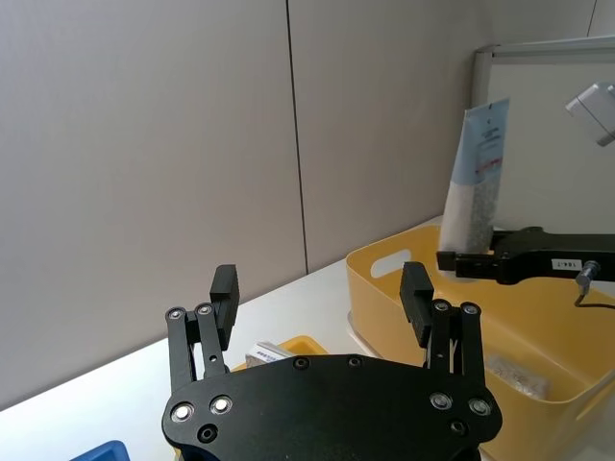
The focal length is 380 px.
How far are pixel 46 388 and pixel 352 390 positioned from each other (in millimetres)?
522

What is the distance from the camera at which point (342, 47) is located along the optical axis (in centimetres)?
58.5

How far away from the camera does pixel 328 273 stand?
0.747 metres

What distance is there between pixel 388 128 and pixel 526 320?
0.412 meters

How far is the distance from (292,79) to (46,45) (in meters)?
0.308

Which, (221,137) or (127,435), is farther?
(221,137)

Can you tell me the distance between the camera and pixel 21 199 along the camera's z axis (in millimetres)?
393

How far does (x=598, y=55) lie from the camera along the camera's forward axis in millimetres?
611

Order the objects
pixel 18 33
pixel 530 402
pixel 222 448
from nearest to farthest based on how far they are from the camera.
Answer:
1. pixel 222 448
2. pixel 530 402
3. pixel 18 33

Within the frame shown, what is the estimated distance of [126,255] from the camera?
491 millimetres

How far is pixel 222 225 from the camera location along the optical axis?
57.6 cm

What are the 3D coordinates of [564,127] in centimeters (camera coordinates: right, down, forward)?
(48.3, -19.6, 70.0)

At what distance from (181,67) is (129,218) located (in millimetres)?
196

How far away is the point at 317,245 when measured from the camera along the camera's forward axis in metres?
0.739

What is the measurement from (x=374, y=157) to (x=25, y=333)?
0.615 metres

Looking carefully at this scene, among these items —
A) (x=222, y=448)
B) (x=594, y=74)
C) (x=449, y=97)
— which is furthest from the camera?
(x=449, y=97)

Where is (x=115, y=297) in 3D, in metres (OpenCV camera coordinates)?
(-0.254, 0.087, 0.501)

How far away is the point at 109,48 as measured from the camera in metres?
0.395

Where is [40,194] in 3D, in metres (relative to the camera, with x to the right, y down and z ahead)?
(-0.286, -0.040, 0.404)

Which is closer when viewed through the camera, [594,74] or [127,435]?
[127,435]

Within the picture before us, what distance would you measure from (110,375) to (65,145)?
30.6 centimetres

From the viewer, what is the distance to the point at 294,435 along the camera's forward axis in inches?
4.14
